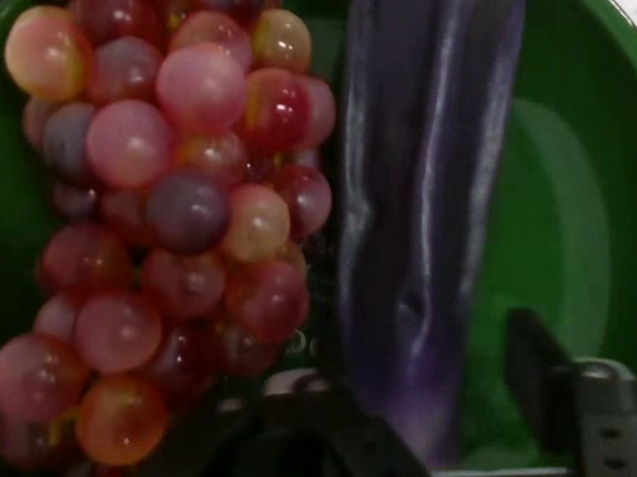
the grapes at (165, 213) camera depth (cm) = 17.1
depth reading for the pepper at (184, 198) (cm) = No pepper visible
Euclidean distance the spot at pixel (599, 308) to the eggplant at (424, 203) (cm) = 7.5
